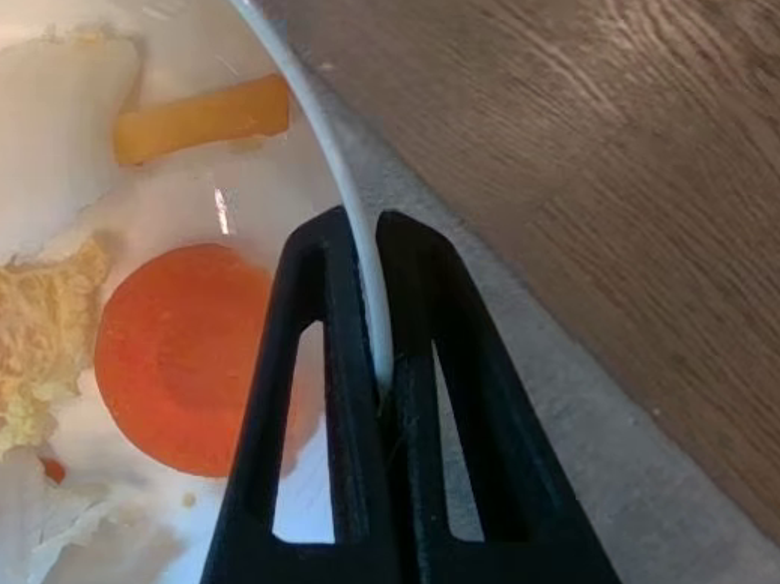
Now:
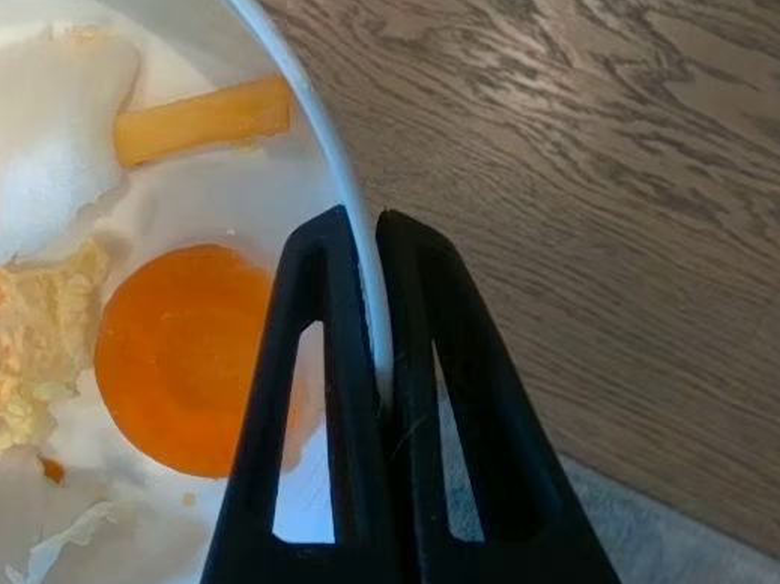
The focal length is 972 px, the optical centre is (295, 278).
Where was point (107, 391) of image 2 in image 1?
moved
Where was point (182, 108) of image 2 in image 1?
moved
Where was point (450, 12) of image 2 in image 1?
out of view
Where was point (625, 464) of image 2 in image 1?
[746, 485]
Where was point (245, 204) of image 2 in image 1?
moved
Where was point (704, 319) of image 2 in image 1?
out of view
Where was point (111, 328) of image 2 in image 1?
moved
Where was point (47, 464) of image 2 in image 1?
moved
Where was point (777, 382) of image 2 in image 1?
out of view
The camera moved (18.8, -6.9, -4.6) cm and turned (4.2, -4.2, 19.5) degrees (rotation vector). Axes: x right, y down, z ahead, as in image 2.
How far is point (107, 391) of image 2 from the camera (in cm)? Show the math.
Same point in image 1: it moved, so can't triangulate
Depth by eye ≈ 15.1 cm
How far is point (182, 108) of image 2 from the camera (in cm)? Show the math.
Same point in image 1: it moved, so can't triangulate
Depth by eye ≈ 13.8 cm
